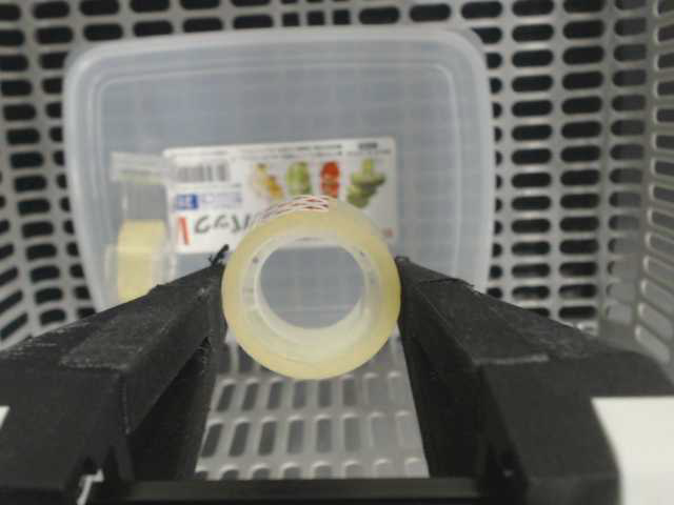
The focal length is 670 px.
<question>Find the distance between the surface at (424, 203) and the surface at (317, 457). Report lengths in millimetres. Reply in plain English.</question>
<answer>Measured point to point, the surface at (424, 203) and the surface at (317, 457) are 144 mm apart.</answer>
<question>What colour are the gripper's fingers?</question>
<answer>The gripper's fingers are black.</answer>
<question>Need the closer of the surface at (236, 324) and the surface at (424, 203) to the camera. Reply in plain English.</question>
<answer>Between the surface at (236, 324) and the surface at (424, 203), the one closer to the camera is the surface at (236, 324).</answer>
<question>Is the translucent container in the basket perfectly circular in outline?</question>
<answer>No, the translucent container is rectangular with rounded corners.</answer>
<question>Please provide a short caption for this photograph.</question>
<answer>Gripper holding a roll of tape above a basket</answer>
